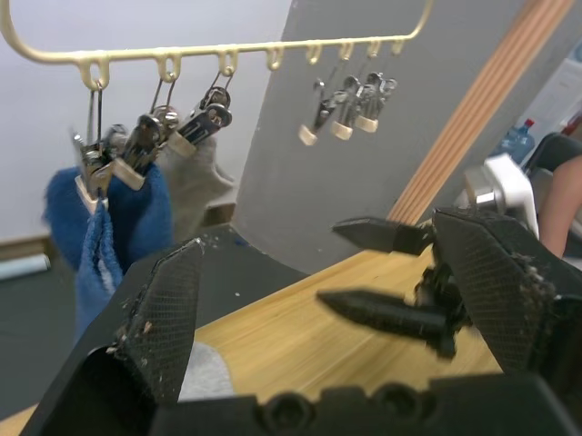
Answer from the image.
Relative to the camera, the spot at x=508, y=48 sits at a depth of 43.2 centimetres.
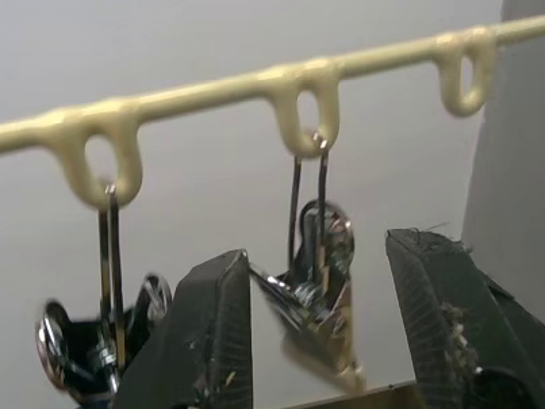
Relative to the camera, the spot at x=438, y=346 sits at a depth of 7.3 centimetres.
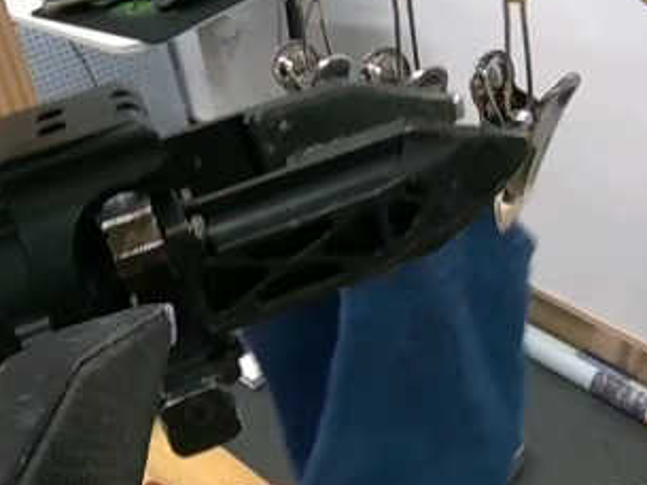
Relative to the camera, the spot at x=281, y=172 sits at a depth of 15.4 centimetres.
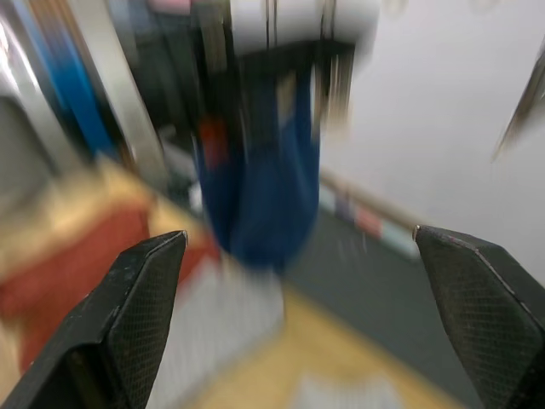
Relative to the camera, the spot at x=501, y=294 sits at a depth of 6.5 centimetres.
